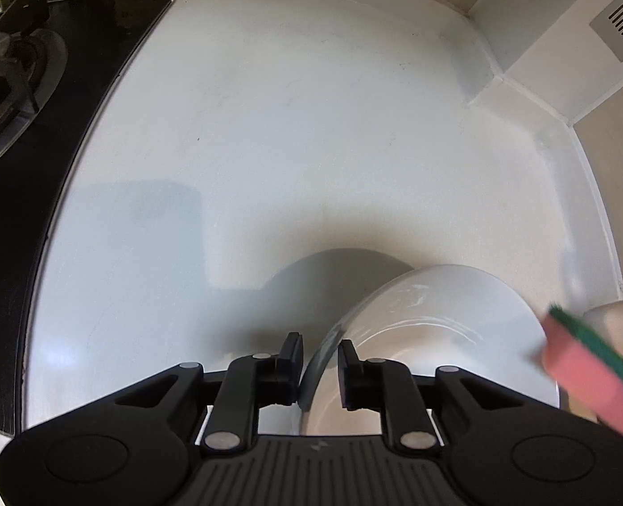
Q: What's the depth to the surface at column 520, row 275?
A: 26.6 cm
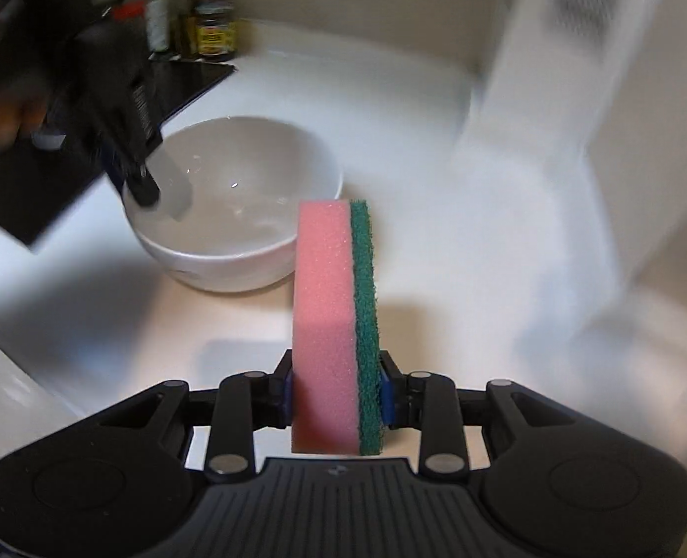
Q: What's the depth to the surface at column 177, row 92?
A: 48.1 cm
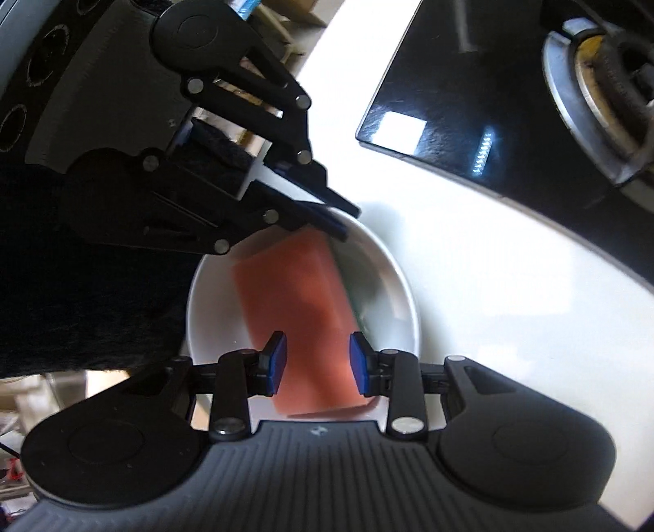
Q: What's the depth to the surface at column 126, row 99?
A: 9.4 cm
